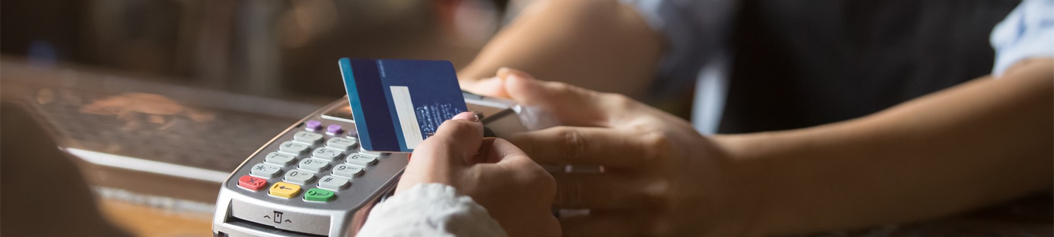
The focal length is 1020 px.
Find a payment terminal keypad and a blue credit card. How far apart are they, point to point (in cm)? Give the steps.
Payment terminal keypad: pixel (310, 164), depth ≈ 45.0 cm
Blue credit card: pixel (400, 100), depth ≈ 48.2 cm
Gap in the image plane ≈ 4.6 cm
Depth gap = 48.2 - 45.0 = 3.2 cm
Straight-line distance = √(gap in the image plane² + depth gap²) = √(4.6² + 3.2²) = 5.6 cm
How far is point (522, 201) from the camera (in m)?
0.436
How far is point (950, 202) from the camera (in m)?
0.624
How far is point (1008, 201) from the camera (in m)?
0.660
